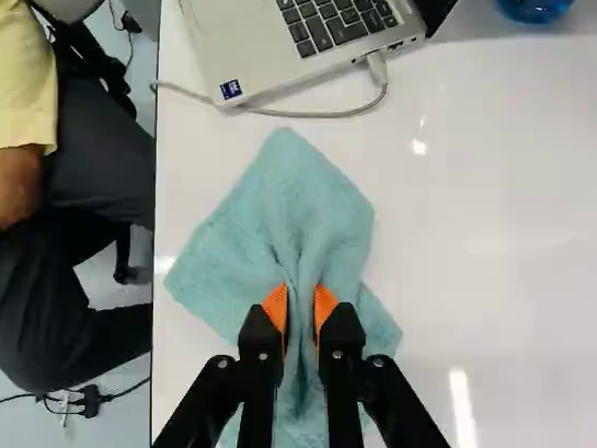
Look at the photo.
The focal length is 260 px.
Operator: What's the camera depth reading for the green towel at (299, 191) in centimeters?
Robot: About 21.4 centimeters from the camera.
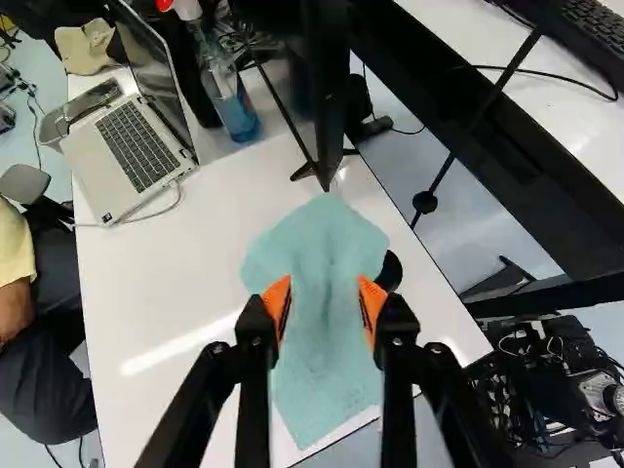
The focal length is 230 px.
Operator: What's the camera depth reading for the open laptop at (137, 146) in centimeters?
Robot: About 51.5 centimeters from the camera.
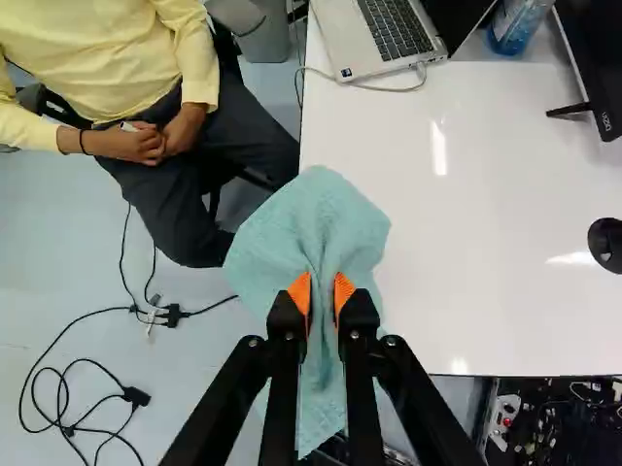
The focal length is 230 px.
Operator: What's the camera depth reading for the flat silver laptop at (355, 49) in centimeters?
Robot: About 45.0 centimeters from the camera.
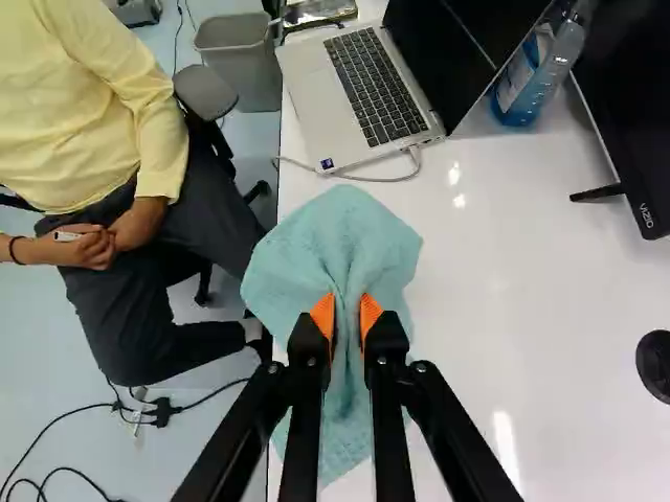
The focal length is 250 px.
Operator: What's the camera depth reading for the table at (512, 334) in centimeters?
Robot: About 31.8 centimeters from the camera.
